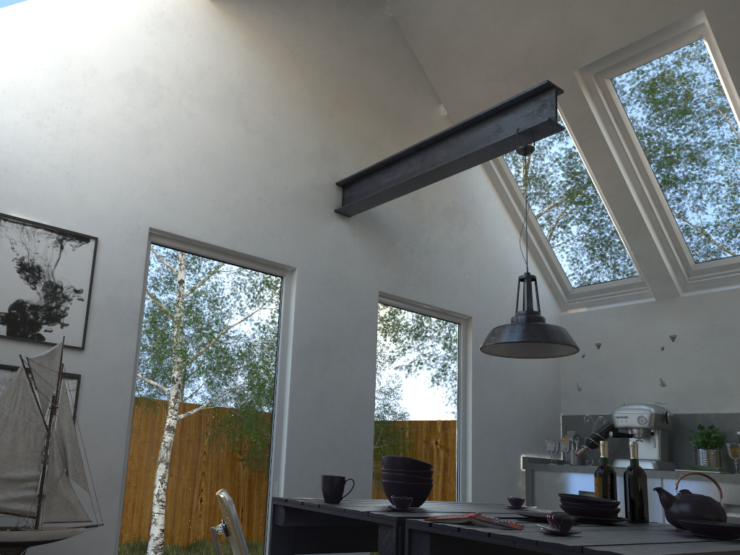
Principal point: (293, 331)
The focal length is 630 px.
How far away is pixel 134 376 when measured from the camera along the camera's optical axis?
3304mm

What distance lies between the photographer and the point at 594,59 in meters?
4.13

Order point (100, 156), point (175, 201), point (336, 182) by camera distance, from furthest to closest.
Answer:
point (336, 182)
point (175, 201)
point (100, 156)

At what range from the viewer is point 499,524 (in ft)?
6.57

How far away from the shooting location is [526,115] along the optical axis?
3.11 metres

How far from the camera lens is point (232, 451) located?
3.63 metres

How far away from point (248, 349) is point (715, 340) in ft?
11.1

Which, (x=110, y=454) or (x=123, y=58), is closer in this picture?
(x=110, y=454)

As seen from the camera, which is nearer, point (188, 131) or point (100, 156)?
point (100, 156)

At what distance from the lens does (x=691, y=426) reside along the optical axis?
15.0 feet

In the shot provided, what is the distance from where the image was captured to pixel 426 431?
4.54 meters

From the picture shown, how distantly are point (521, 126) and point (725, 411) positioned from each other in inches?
109

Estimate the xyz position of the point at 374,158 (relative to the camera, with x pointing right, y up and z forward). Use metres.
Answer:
(0.60, 1.22, 4.48)

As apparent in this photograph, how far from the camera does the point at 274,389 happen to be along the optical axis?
3.85 metres

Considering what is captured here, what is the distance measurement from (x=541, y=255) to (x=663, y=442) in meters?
1.78

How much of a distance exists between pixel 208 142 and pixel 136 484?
1.97 metres

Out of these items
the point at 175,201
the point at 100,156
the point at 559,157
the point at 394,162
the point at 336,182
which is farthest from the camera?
the point at 559,157

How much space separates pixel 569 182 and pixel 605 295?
1.04 meters

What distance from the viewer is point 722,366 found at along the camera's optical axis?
447cm

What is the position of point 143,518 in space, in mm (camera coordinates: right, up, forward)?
(-780, -969, 3276)

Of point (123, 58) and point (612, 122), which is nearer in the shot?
point (123, 58)

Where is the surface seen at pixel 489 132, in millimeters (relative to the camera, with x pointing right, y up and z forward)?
(1038, 1033, 3284)

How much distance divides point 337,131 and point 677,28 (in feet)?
7.00
